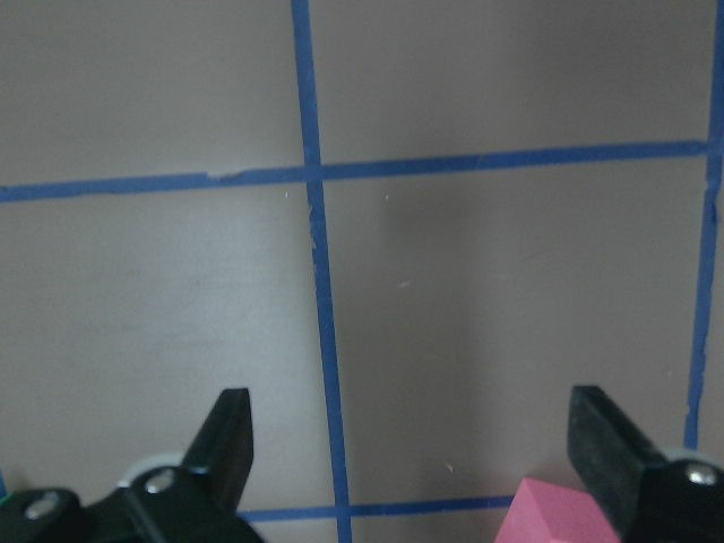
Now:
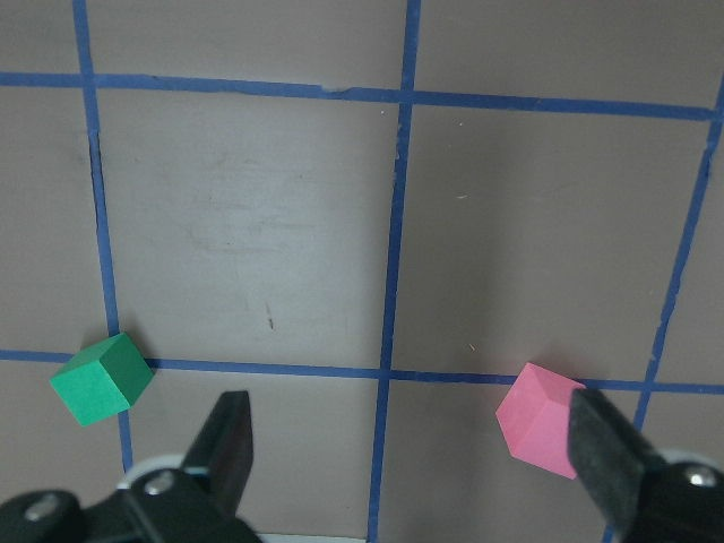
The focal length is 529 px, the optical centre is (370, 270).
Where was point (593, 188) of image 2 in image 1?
[569, 254]
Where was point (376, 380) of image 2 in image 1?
[333, 520]
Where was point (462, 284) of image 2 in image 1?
[422, 391]
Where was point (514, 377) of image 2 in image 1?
[509, 498]
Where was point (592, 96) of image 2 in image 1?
[548, 142]
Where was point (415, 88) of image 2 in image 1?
[323, 162]
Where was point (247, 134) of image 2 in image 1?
[124, 240]
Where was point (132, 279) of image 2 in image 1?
[14, 430]
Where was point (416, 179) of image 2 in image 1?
[343, 269]
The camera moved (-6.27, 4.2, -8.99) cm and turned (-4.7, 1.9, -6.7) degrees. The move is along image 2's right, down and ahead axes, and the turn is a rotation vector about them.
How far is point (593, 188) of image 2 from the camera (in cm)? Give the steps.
Same point in image 1: (569, 254)
Lens distortion: small
With the camera's turn undone = (569, 254) rotated by (4.7, -1.9, 6.7) degrees = (553, 233)
Disparity in y = 233 - 188 = 45 px
Pixels from centre = 233 - 270 = -37 px
Depth = (focal length * move down - pixels from centre * move ahead) / disparity = (529 * 4.2 - (-37) * (-8.99)) / 45 = (2221.8 - 332.63) / 45 = 1889.17 / 45 = 42.0 cm
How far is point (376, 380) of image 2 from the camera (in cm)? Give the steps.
Same point in image 1: (333, 520)
Lens distortion: small
With the camera's turn undone = (333, 520) rotated by (4.7, -1.9, 6.7) degrees = (291, 463)
Disparity in x = 291 - 376 = -85 px
Pixels from centre = 291 - 370 = -79 px
Depth = (focal length * move right - pixels from centre * move ahead) / disparity = (529 * (-6.27) - (-79) * (-8.99)) / (-85) = (-3316.83 - 710.21) / (-85) = -4027.04 / (-85) = 47.4 cm
